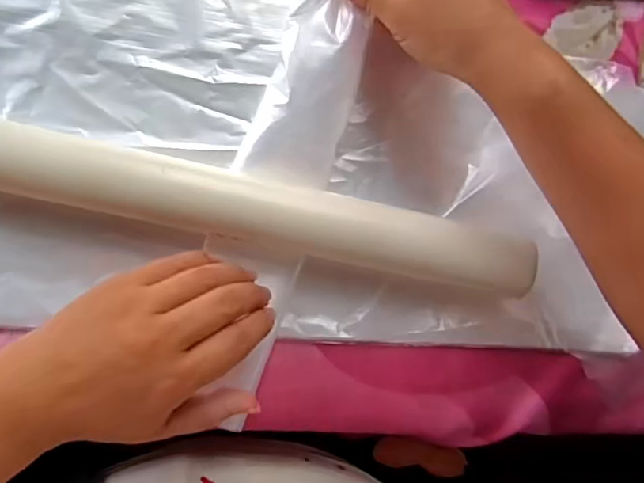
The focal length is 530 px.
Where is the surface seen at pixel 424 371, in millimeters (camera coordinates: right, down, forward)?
(66, 84, 357)

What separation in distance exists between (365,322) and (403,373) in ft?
0.147

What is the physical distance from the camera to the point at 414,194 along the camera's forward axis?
35.0cm

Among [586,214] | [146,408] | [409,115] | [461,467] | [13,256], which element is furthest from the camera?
[461,467]

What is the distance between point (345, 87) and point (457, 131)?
86 mm

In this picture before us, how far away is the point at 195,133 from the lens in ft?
1.067

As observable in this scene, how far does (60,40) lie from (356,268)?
23.1cm

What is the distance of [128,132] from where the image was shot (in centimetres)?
31.7

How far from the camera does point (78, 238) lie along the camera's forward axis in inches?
12.57

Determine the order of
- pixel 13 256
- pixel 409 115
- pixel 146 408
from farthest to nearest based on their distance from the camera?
1. pixel 409 115
2. pixel 13 256
3. pixel 146 408

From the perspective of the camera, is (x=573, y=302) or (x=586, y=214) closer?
(x=586, y=214)

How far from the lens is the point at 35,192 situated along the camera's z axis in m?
0.277

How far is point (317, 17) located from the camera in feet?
1.032

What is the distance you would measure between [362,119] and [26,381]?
0.779 feet

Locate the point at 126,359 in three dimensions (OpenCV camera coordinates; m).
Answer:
(-0.087, 0.052, 0.237)

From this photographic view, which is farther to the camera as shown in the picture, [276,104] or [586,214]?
[276,104]

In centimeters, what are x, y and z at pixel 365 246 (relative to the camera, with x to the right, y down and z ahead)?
(2.7, 0.3, 33.8)

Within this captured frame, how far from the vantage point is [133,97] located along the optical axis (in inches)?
12.42

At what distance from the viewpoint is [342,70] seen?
0.317m

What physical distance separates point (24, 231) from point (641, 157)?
33.4 cm

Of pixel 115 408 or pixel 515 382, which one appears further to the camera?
pixel 515 382

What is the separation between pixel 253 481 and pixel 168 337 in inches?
6.14

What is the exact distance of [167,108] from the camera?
32.0 centimetres
